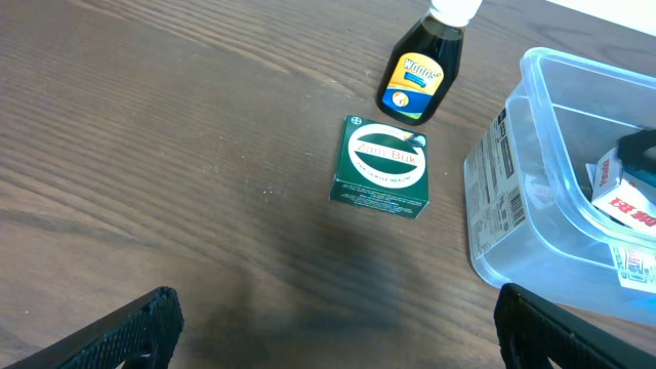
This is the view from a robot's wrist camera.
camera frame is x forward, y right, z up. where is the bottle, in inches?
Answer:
(9.9, 2.7, 3.3)
